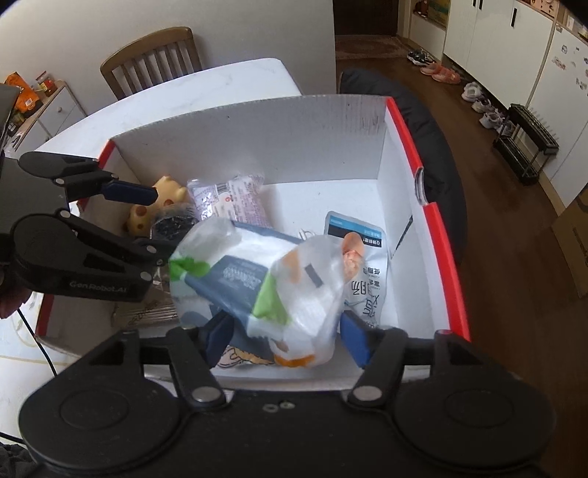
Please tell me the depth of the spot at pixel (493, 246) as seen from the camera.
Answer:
Close to 990 millimeters.
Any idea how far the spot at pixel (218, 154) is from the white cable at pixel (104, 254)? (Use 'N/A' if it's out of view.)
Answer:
N/A
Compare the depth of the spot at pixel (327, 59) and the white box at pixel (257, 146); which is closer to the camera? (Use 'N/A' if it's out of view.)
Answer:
The white box at pixel (257, 146) is nearer.
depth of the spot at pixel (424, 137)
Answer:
260 millimeters or so.
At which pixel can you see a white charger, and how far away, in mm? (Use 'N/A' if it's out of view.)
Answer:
N/A
